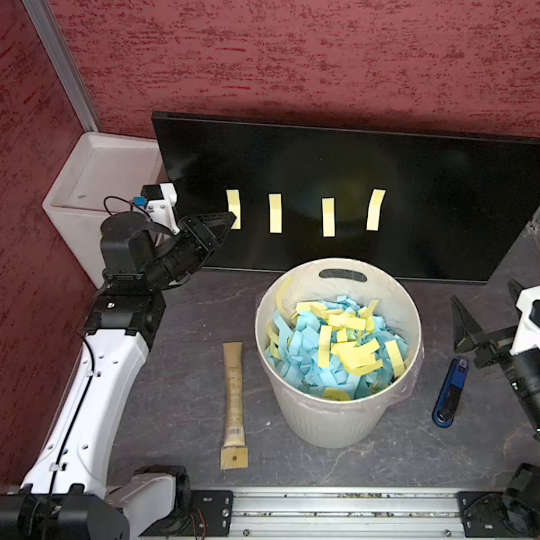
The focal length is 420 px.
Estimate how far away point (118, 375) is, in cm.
47.6
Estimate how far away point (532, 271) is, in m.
1.116
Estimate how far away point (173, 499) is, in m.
0.639
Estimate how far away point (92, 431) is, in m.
0.429
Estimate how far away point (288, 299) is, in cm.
77.2
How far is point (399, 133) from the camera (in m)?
0.602
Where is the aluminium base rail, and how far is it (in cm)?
(261, 515), 76.1 cm
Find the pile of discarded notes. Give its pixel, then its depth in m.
(338, 348), 0.701 m
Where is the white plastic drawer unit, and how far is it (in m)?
(100, 179), 0.966 m
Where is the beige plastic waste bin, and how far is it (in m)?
(322, 422), 0.687 m
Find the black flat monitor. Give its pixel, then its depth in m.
(436, 206), 1.157 m
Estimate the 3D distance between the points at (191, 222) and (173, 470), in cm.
39.1
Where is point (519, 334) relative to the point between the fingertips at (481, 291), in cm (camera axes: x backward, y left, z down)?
10.1, -0.7, 4.5
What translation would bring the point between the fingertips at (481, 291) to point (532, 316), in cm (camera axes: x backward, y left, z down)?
11.9, -1.5, 2.0
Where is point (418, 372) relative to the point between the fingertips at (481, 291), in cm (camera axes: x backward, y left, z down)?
-2.0, 8.9, 12.7
